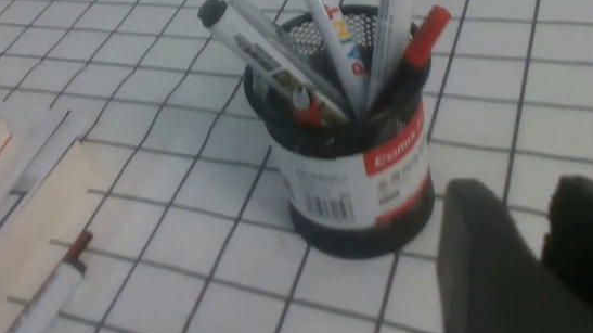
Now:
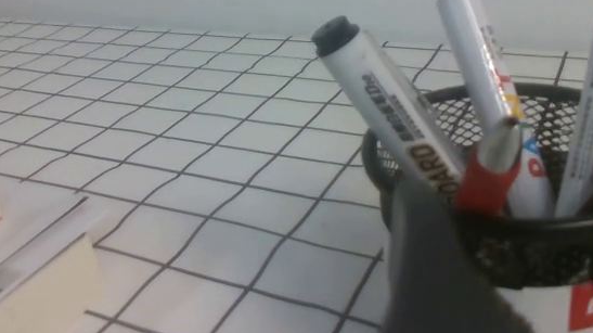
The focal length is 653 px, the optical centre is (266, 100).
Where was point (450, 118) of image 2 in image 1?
[306, 35]
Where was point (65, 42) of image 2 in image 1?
out of view
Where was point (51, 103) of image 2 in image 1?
[15, 8]
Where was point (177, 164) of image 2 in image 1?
[132, 58]
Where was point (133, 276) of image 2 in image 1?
[116, 159]
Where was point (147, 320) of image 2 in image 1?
[131, 189]
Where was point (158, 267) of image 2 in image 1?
[132, 150]
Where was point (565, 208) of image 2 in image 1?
[372, 98]
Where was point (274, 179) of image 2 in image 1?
[209, 63]
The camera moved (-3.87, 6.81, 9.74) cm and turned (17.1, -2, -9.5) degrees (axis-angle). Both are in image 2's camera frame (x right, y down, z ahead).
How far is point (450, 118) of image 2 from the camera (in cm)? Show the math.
Same point in image 1: (306, 35)
Lens distortion: small
With the camera's turn undone = (306, 35) rotated by (-17.1, 2, 9.5) degrees = (324, 241)
Parallax in x = 324 - 450 = -126 px
Pixels from centre = 324 - 266 = 58 px
Depth = (focal length · move right - pixels from centre · move ahead) / parallax = (653 · (-3.87) - 58 · 9.74) / (-126) = (-2527.11 - 564.92) / (-126) = -3092.03 / (-126) = 24.5 cm
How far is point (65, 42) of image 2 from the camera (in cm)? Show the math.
Same point in image 1: out of view, so can't triangulate
Depth by eye ≈ 74.2 cm
